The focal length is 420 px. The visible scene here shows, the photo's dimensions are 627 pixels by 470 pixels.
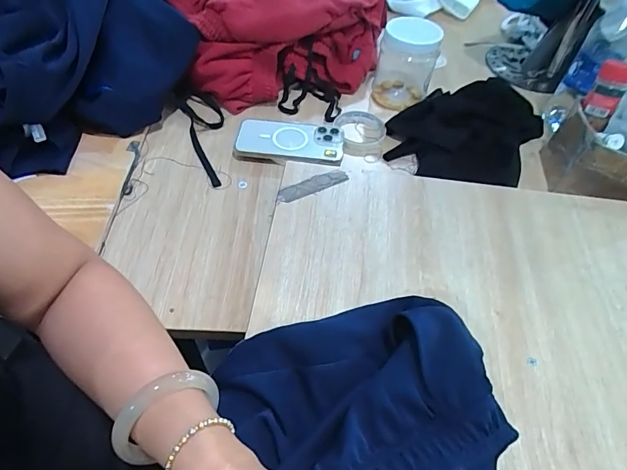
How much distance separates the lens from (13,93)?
50.3 centimetres

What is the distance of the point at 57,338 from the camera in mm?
297

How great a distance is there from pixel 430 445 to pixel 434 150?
0.45 meters

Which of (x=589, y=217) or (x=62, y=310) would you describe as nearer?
(x=62, y=310)

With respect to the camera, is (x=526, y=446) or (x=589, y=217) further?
(x=589, y=217)

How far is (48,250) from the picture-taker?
0.959ft

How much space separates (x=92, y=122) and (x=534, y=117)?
2.277 feet

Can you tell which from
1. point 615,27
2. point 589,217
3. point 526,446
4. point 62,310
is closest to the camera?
point 62,310

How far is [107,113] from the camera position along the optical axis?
1.936 feet

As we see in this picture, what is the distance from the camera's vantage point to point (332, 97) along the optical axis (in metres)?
0.75

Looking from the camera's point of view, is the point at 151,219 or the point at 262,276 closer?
the point at 262,276

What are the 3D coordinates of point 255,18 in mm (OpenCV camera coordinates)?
(-93, -344, 652)

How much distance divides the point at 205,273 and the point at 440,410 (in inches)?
11.86

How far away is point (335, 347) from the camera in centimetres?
39.0

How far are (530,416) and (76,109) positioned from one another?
0.66 m

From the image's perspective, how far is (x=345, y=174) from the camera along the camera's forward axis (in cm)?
56.2

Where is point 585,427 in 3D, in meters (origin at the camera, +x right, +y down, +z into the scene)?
(0.242, 0.172, 0.382)

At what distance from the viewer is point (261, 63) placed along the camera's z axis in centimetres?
68.9

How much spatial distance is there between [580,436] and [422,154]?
0.41 metres

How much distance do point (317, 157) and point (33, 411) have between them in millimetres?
445

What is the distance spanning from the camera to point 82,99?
573 mm

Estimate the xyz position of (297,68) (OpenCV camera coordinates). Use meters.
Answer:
(-0.029, -0.288, 0.713)

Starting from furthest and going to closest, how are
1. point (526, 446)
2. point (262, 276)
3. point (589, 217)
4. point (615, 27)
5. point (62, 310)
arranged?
point (615, 27), point (589, 217), point (262, 276), point (526, 446), point (62, 310)
